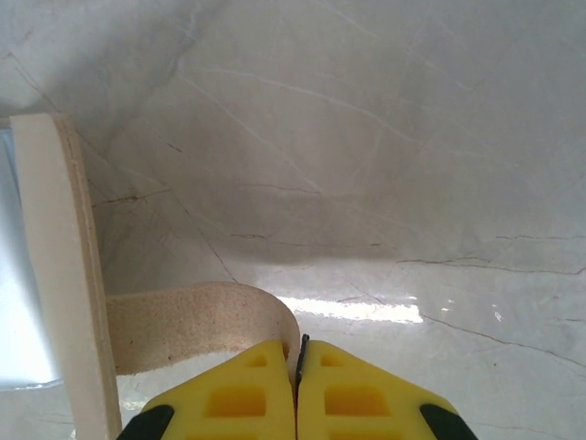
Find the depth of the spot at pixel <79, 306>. 103 millimeters.
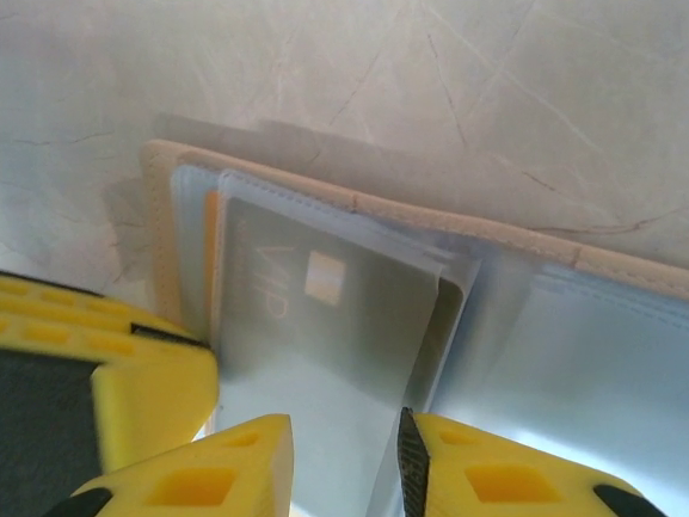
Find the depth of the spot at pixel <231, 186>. 110 millimeters.
